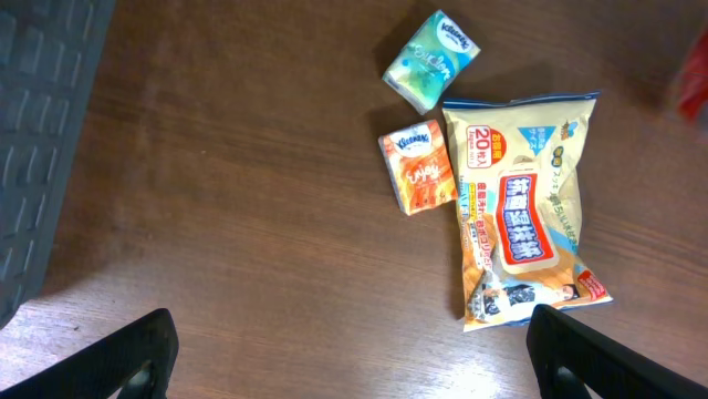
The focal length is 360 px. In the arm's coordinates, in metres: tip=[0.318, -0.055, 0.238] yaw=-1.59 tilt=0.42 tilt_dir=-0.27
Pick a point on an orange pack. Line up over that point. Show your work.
Orange pack: pixel (414, 150)
Going straight down, the gripper lands at: (325, 221)
Gap right in the image ≈ 0.075 m
Gap up in the image ≈ 0.065 m
Image right, in the arm's axes = (cos(yaw), sin(yaw)) = (cos(-1.59), sin(-1.59)) = (-0.019, -1.000)
Image up, in the arm's axes = (-sin(yaw), cos(yaw)) = (1.000, -0.019)
Move = gap right × image right + gap up × image up = 0.075 × (-0.019, -1.000) + 0.065 × (1.000, -0.019) = (0.064, -0.076) m
Target = tip + move = (0.318, -0.055) + (0.064, -0.076) = (0.382, -0.131) m
Length of the move = √(0.064² + (-0.076)²) = 0.099 m
Lined up before the move (within 0.02 m)? 0.099 ≥ 0.02, so no
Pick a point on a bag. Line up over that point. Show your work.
Bag: pixel (517, 140)
Going straight down, the gripper lands at: (325, 221)
Gap right in the image ≈ 0.169 m
Gap up in the image ≈ 0.076 m
Image right, in the arm's axes = (cos(yaw), sin(yaw)) = (cos(-1.59), sin(-1.59)) = (-0.019, -1.000)
Image up, in the arm's axes = (-sin(yaw), cos(yaw)) = (1.000, -0.019)
Move = gap right × image right + gap up × image up = 0.169 × (-0.019, -1.000) + 0.076 × (1.000, -0.019) = (0.073, -0.170) m
Target = tip + move = (0.318, -0.055) + (0.073, -0.170) = (0.391, -0.225) m
Length of the move = √(0.073² + (-0.170)²) = 0.185 m
Lined up before the move (within 0.02 m)? 0.185 ≥ 0.02, so no
